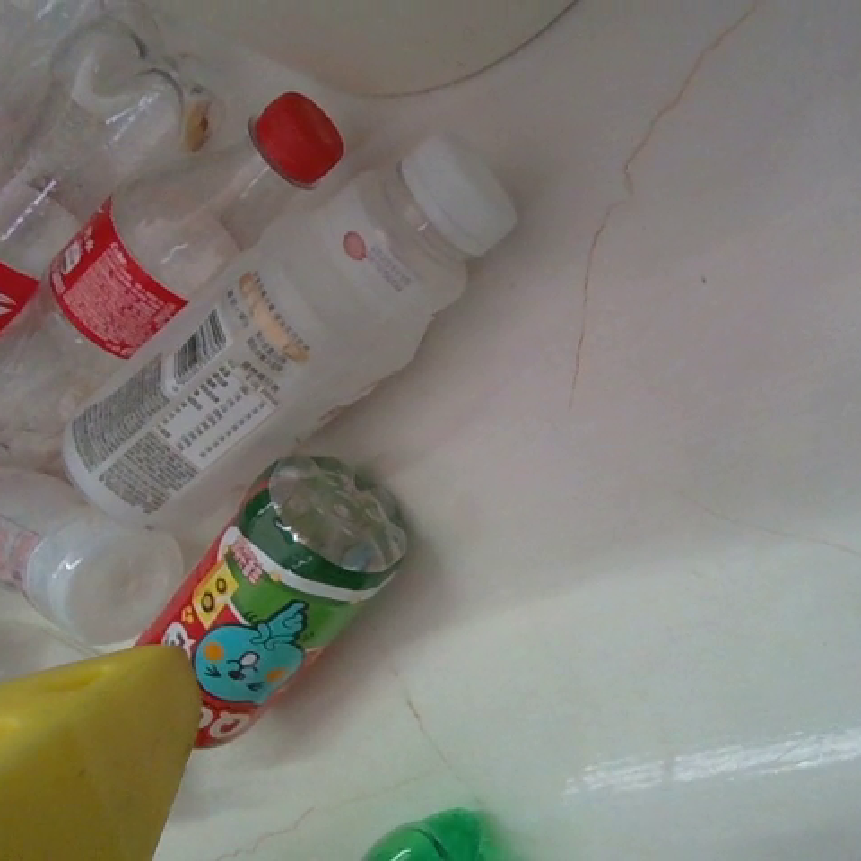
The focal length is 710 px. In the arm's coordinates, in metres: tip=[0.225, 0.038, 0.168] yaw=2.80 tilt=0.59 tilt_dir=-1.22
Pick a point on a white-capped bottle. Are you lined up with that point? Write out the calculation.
White-capped bottle: pixel (271, 341)
Spot straight below the gripper: (725, 520)
Error right in the image ≈ -0.139 m
Error up in the image ≈ 0.059 m
Image right, in the arm's axes = (cos(yaw), sin(yaw)) = (cos(2.80), sin(2.80)) = (-0.942, 0.335)
Image up, in the arm's axes = (-sin(yaw), cos(yaw)) = (-0.335, -0.942)
Move = error right × image right + error up × image up = -0.139 × (-0.942, 0.335) + 0.059 × (-0.335, -0.942) = (0.111, -0.102) m
Goal = tip + move = (0.225, 0.038) + (0.111, -0.102) = (0.336, -0.064) m
Distance to move = √(0.111² + (-0.102)²) = 0.151 m
Lined up (within 0.02 m)? 0.151 ≥ 0.02, so no
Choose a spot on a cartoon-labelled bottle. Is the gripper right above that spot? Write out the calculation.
Cartoon-labelled bottle: pixel (271, 601)
Spot straight below the gripper: (725, 520)
Error right in the image ≈ -0.145 m
Error up in the image ≈ -0.030 m
Image right, in the arm's axes = (cos(yaw), sin(yaw)) = (cos(2.80), sin(2.80)) = (-0.942, 0.335)
Image up, in the arm's axes = (-sin(yaw), cos(yaw)) = (-0.335, -0.942)
Move = error right × image right + error up × image up = -0.145 × (-0.942, 0.335) + (-0.030) × (-0.335, -0.942) = (0.147, -0.020) m
Goal = tip + move = (0.225, 0.038) + (0.147, -0.020) = (0.372, 0.018) m
Distance to move = √(0.147² + (-0.020)²) = 0.148 m
Lined up (within 0.02 m)? 0.148 ≥ 0.02, so no
